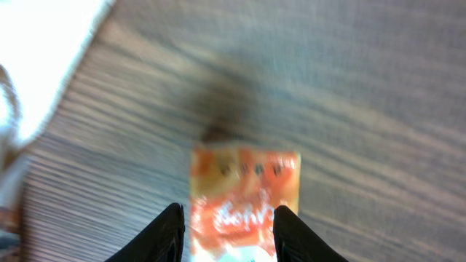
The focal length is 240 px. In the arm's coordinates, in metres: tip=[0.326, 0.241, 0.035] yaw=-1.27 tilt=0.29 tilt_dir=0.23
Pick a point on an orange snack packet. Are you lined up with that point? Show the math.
Orange snack packet: pixel (245, 178)
Where the gripper would land: (229, 200)
Error right in the picture ≈ 0.007 m
Error up in the picture ≈ 0.010 m
Picture right, in the arm's axes = (cos(yaw), sin(yaw)) = (cos(-1.27), sin(-1.27)) = (0.296, -0.955)
Picture up, in the arm's axes = (-sin(yaw), cos(yaw)) = (0.955, 0.296)
Move = error right × picture right + error up × picture up = 0.007 × (0.296, -0.955) + 0.010 × (0.955, 0.296) = (0.012, -0.004) m
Target = tip + move = (0.326, 0.241) + (0.012, -0.004) = (0.338, 0.237) m
Distance to move = √(0.012² + (-0.004)²) = 0.013 m
Lined up (within 0.02 m)? 0.013 < 0.02, so yes
